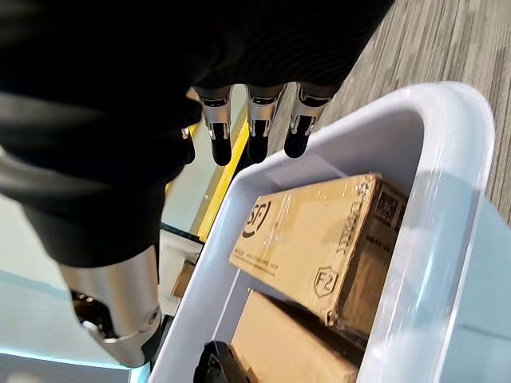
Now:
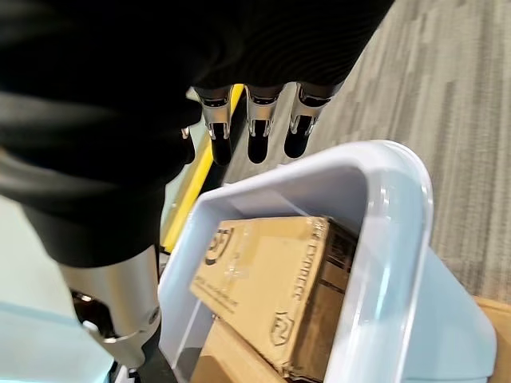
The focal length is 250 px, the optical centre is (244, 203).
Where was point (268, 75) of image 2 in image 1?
on the gripper
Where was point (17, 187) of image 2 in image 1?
on the gripper
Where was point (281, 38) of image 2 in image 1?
on the gripper
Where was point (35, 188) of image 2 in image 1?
on the gripper
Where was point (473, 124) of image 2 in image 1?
out of view
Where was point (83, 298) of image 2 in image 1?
on the gripper
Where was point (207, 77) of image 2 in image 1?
on the gripper
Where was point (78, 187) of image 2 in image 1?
on the gripper
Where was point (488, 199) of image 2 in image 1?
out of view
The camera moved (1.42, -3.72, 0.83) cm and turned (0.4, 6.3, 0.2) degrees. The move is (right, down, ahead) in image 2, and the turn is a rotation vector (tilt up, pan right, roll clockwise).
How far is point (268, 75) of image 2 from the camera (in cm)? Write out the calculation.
In image 1: it moves with the camera, so can't triangulate
Estimated depth ≈ 7.9 cm
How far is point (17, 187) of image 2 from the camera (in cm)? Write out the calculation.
In image 1: it moves with the camera, so can't triangulate
Estimated depth ≈ 5.4 cm
